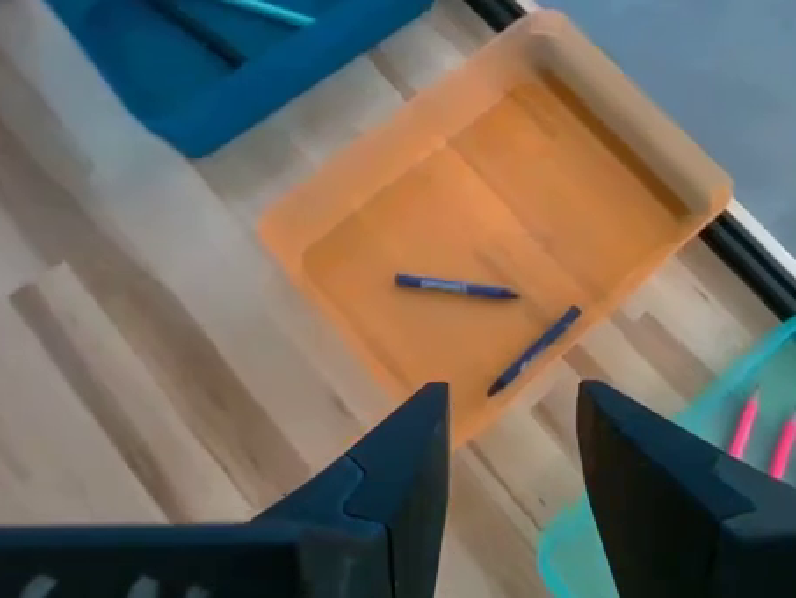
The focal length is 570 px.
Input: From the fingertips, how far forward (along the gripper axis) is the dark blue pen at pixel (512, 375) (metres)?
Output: 0.256 metres
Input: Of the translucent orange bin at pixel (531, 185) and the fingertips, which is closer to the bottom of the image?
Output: the fingertips
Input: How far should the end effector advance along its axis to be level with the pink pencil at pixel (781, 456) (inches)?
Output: 9.2 inches
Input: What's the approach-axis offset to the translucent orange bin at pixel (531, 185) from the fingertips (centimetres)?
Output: 34.1 centimetres
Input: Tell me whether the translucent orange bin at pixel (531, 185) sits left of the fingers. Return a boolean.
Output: false
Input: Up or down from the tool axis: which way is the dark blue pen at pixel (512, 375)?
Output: down
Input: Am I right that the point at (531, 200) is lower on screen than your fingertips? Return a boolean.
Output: false
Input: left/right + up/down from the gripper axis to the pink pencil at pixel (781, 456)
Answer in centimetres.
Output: right by 20.5 centimetres and down by 17.8 centimetres
